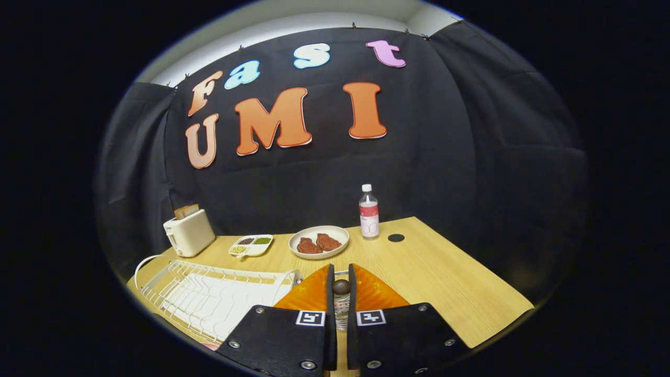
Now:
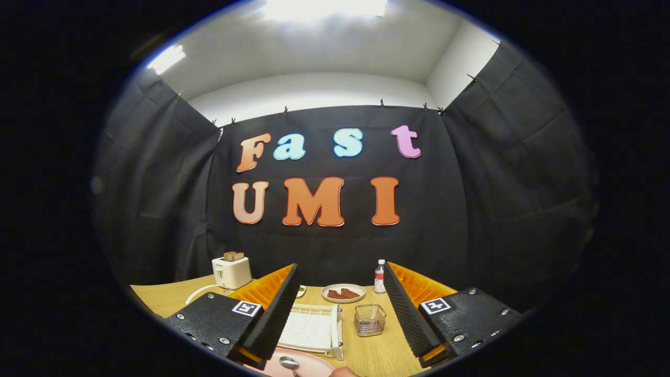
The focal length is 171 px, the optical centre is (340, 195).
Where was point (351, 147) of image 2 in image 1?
[316, 58]
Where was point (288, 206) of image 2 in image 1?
[241, 132]
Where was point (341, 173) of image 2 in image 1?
[304, 83]
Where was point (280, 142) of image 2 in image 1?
[232, 73]
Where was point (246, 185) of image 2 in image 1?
[197, 126]
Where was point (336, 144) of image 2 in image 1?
[296, 59]
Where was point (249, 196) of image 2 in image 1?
[201, 136]
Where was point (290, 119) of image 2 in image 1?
[245, 52]
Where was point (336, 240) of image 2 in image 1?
[306, 163]
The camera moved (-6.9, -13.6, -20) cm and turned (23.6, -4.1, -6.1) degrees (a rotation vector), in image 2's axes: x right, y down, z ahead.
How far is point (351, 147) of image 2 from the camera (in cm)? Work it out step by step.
Same point in image 1: (316, 58)
Lens distortion: too large to triangulate
Depth ≈ 100.2 cm
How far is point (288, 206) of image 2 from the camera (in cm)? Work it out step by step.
Same point in image 1: (241, 132)
Lens distortion: too large to triangulate
Depth ≈ 92.9 cm
